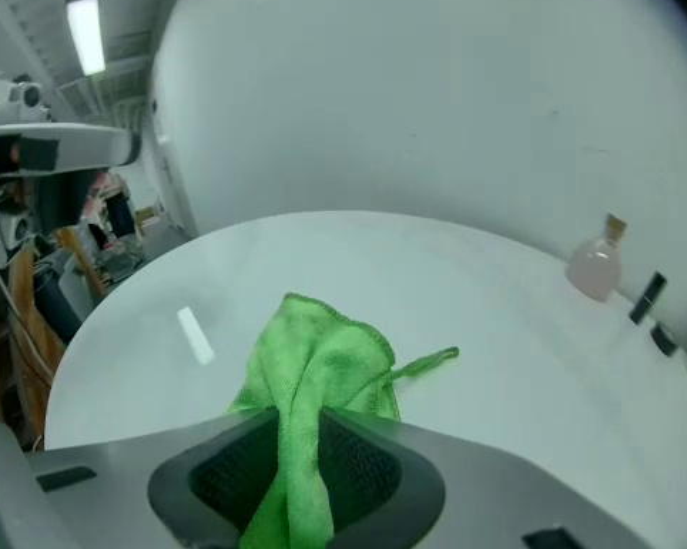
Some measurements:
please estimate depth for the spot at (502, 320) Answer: 0.178m
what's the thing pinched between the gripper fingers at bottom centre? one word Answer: Cloth
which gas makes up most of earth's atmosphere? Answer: Nitrogen
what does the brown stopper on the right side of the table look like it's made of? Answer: Cork or wood
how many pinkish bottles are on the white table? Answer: There is one pinkish bottle on the table.
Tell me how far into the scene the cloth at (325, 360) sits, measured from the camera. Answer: 0.115m
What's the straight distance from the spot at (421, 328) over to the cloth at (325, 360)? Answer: 0.090m
